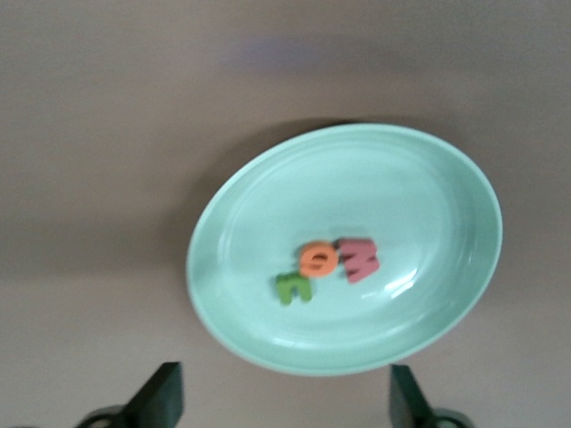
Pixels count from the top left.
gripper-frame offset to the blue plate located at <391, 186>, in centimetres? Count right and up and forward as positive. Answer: 5.8, 8.2, 7.5
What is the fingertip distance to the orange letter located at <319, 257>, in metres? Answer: 0.101
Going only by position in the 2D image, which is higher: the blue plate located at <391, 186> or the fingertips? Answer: The blue plate located at <391, 186>.
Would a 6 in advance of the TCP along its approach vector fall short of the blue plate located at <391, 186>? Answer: No.
